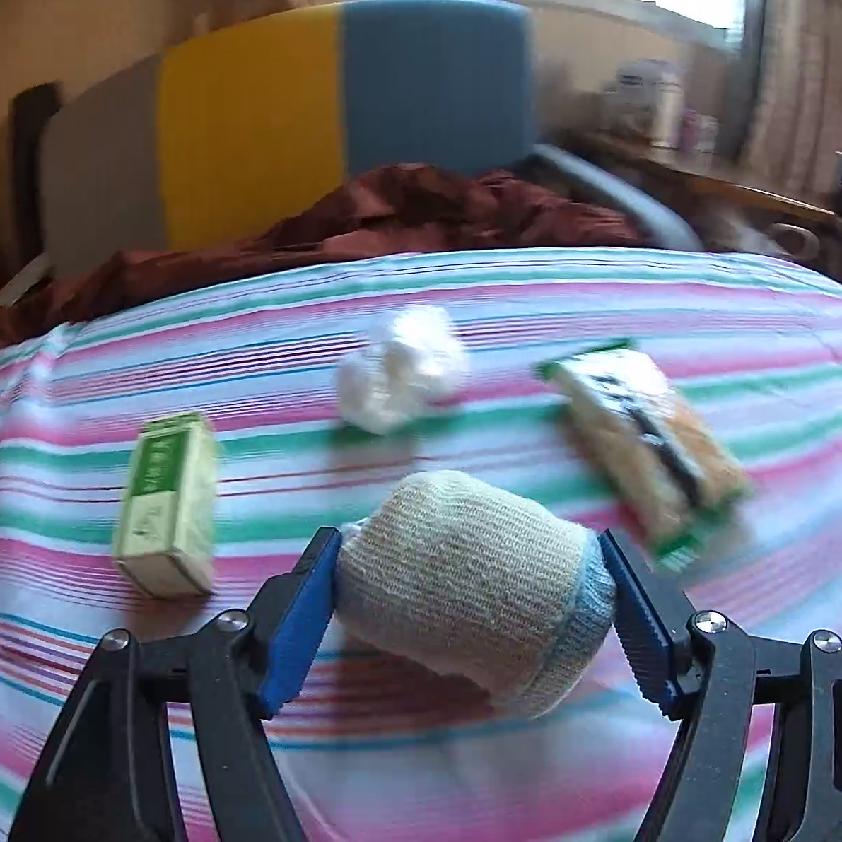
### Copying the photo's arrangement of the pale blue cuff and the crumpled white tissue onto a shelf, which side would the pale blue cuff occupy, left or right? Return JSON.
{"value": "right"}

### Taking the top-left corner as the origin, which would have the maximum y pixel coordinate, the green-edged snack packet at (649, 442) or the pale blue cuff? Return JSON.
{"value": "the pale blue cuff"}

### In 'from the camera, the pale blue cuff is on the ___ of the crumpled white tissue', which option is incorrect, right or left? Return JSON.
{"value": "left"}

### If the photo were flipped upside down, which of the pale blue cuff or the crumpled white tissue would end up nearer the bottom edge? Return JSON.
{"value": "the crumpled white tissue"}

